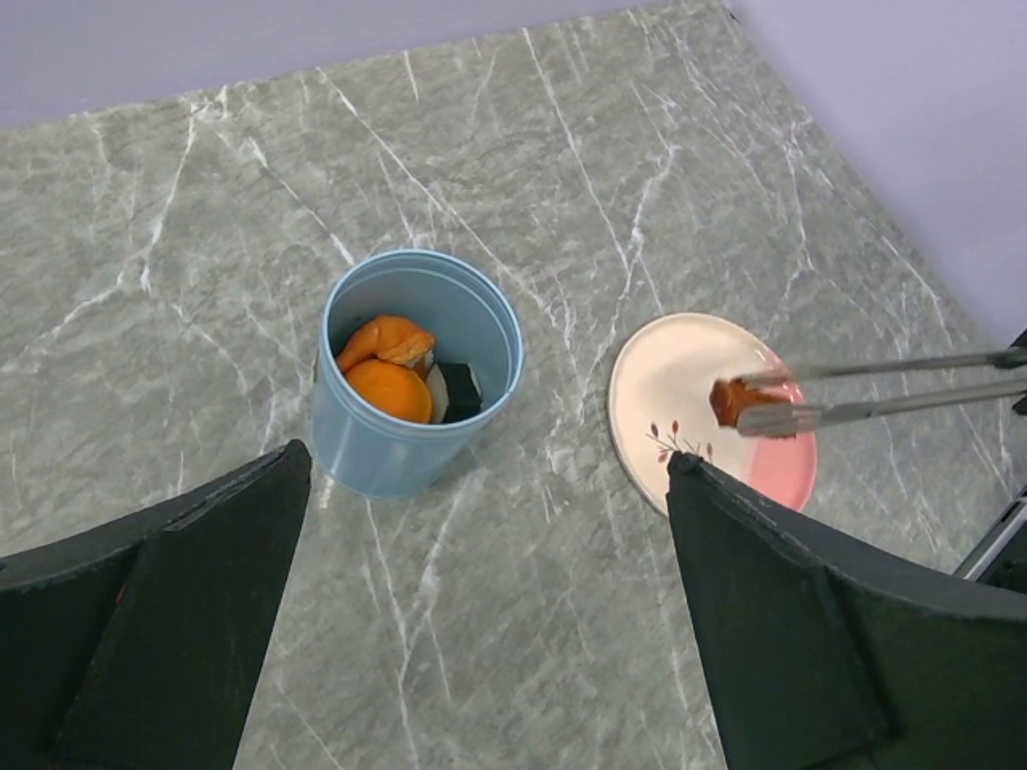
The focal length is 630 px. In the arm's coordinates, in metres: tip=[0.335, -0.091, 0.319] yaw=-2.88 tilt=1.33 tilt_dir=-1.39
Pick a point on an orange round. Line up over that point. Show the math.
Orange round: at (393, 389)
Spot straight below the gripper: (362, 603)
Error right in the picture ~ -0.004 m
Error up in the picture ~ 0.108 m
Picture right, in the arm's axes = (cos(yaw), sin(yaw)) = (cos(-2.88), sin(-2.88)) = (-0.966, -0.259)
Picture up, in the arm's axes = (-sin(yaw), cos(yaw)) = (0.259, -0.966)
Move = error right * picture right + error up * picture up = -0.004 * (-0.966, -0.259) + 0.108 * (0.259, -0.966) = (0.032, -0.103) m
Goal = tip + move = (0.335, -0.091) + (0.032, -0.103) = (0.367, -0.194) m
Length of the move = sqrt(0.032**2 + (-0.103)**2) = 0.108 m
Already lined up (within 0.02 m)? 0.108 >= 0.02, so no
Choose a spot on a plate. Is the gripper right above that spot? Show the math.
Plate: at (668, 364)
Spot straight below the gripper: (362, 603)
Error right in the picture ~ 0.242 m
Error up in the picture ~ 0.213 m
Picture right, in the arm's axes = (cos(yaw), sin(yaw)) = (cos(-2.88), sin(-2.88)) = (-0.966, -0.259)
Picture up, in the arm's axes = (-sin(yaw), cos(yaw)) = (0.259, -0.966)
Move = error right * picture right + error up * picture up = 0.242 * (-0.966, -0.259) + 0.213 * (0.259, -0.966) = (-0.179, -0.268) m
Goal = tip + move = (0.335, -0.091) + (-0.179, -0.268) = (0.156, -0.359) m
Length of the move = sqrt((-0.179)**2 + (-0.268)**2) = 0.322 m
Lined up (within 0.02 m)? 0.322 >= 0.02, so no
